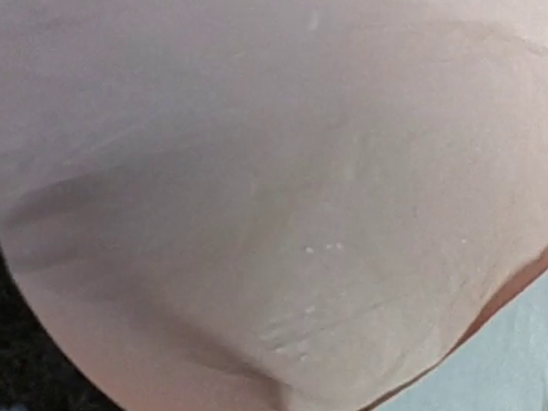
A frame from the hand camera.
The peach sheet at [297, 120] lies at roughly 0.097 metres from the camera.
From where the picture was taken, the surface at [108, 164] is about 0.082 metres away.
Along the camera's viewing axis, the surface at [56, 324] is 0.081 metres out.
